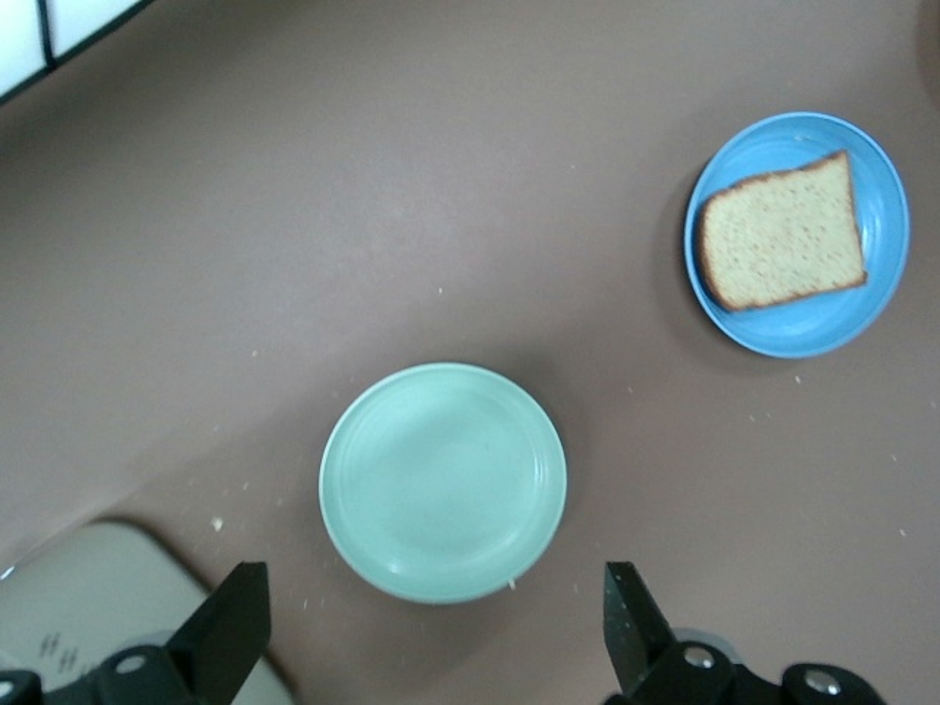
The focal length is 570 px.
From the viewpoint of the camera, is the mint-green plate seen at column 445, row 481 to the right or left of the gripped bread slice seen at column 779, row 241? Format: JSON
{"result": "left"}

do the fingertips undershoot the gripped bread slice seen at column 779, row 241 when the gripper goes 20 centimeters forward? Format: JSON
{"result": true}

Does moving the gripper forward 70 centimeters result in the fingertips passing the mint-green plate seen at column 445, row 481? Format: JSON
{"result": true}

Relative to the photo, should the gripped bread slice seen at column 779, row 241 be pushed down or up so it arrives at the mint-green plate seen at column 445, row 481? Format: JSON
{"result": "down"}

